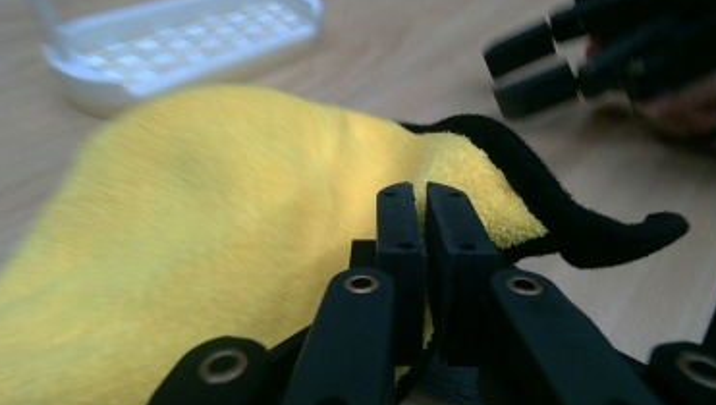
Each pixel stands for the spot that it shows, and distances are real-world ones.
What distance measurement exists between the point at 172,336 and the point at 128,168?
0.079 meters

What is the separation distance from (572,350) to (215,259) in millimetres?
127

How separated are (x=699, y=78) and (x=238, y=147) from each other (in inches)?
8.11

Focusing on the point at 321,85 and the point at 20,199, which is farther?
the point at 321,85

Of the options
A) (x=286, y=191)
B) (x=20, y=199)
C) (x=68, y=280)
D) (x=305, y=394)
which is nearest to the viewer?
(x=305, y=394)

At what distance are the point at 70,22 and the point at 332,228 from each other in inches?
10.13

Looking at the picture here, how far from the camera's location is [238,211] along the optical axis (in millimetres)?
164

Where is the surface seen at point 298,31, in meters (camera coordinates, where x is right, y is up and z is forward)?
(-0.040, 0.114, 0.279)

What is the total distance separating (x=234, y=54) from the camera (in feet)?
0.845

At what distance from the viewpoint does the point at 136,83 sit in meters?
0.229

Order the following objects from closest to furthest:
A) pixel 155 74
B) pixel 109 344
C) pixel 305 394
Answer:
1. pixel 305 394
2. pixel 109 344
3. pixel 155 74

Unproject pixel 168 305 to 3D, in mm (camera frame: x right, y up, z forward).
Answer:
(-58, -32, 133)

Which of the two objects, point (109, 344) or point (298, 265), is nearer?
point (109, 344)

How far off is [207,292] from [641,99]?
0.657 feet

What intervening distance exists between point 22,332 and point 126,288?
27 mm

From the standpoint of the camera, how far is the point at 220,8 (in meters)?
0.291

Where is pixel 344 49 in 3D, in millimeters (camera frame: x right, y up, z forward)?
(-9, 110, 298)

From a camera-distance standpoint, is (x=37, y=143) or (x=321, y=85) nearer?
(x=37, y=143)

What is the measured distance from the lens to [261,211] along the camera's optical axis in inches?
6.47

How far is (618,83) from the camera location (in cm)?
19.0

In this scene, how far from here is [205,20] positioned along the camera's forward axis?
0.283 m

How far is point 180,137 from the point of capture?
173 mm

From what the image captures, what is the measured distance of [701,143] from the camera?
270mm
